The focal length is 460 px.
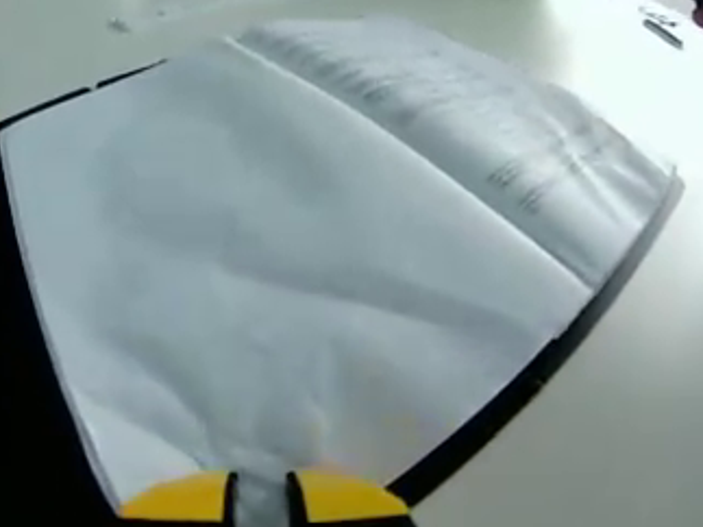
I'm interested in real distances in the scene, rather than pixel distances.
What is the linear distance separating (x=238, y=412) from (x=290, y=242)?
0.237 ft

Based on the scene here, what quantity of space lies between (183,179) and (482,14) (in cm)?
44.5

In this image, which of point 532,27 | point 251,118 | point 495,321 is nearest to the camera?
point 495,321

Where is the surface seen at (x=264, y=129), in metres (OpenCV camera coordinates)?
(-0.044, -0.070, 0.229)

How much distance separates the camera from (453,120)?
25.1 cm

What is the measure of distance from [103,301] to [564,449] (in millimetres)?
174

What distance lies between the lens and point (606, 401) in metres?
0.151

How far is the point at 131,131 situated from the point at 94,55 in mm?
161

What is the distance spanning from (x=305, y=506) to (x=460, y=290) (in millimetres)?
105

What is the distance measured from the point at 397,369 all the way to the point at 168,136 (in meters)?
0.170

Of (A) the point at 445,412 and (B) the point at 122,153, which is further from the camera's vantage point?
(B) the point at 122,153

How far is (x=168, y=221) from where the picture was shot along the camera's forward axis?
0.182 meters

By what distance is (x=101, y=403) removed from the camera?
4.93 inches

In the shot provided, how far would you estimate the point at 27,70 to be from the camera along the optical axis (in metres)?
0.295

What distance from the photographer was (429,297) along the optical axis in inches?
6.59

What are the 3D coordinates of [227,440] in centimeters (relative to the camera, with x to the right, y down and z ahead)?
(-3.5, 5.3, 12.5)

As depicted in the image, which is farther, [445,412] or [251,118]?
[251,118]

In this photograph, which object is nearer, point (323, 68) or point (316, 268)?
point (316, 268)

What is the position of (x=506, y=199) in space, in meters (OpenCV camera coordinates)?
(0.074, -0.030, 0.208)

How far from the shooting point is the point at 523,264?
182 mm

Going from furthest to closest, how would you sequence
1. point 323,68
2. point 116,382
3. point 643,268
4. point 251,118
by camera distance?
point 323,68, point 251,118, point 643,268, point 116,382

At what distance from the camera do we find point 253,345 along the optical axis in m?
0.148

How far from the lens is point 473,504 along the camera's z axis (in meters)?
0.123
